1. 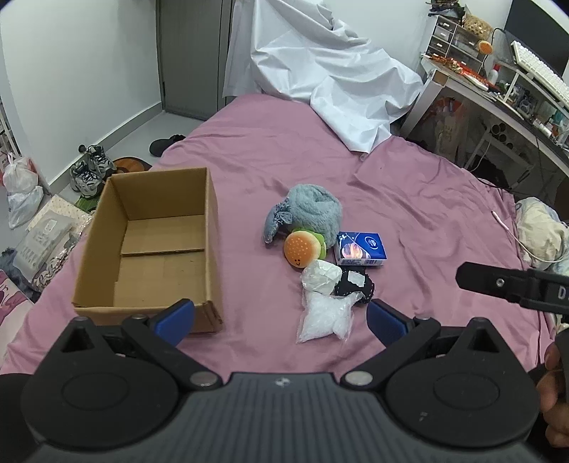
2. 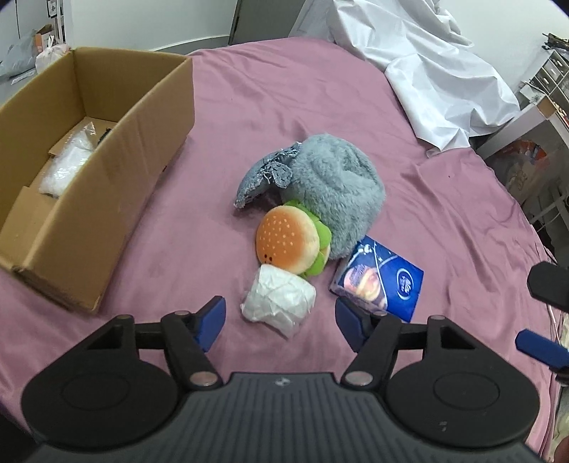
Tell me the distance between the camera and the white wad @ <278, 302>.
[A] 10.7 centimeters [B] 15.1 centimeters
[B] 15.1 centimeters
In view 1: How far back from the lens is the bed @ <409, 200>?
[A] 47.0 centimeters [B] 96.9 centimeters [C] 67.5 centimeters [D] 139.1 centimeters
[A] 47.0 centimeters
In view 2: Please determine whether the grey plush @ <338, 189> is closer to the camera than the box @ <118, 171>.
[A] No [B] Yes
[A] No
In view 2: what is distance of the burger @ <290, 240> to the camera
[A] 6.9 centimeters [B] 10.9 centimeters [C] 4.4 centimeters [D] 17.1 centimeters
[D] 17.1 centimeters
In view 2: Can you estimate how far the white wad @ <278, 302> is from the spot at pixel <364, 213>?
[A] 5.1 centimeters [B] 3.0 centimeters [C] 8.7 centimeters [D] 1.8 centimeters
[C] 8.7 centimeters
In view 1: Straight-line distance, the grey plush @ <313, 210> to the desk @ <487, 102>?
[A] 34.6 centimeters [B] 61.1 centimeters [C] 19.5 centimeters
[B] 61.1 centimeters
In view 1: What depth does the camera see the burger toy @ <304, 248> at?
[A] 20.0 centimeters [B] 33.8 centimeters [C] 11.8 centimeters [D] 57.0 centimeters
[B] 33.8 centimeters
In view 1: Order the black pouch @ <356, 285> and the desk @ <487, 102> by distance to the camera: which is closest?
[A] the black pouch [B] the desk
[A] the black pouch
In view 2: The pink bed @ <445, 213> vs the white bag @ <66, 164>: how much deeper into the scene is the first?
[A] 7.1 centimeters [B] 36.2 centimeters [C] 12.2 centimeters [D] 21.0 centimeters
[C] 12.2 centimeters
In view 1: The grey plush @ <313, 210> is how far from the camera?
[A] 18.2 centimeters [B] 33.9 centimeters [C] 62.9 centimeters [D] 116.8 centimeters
[B] 33.9 centimeters
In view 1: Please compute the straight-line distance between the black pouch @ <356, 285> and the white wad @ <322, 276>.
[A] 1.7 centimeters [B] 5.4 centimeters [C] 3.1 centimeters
[B] 5.4 centimeters
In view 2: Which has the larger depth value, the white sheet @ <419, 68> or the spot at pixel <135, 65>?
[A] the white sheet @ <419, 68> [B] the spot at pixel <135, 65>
[A] the white sheet @ <419, 68>
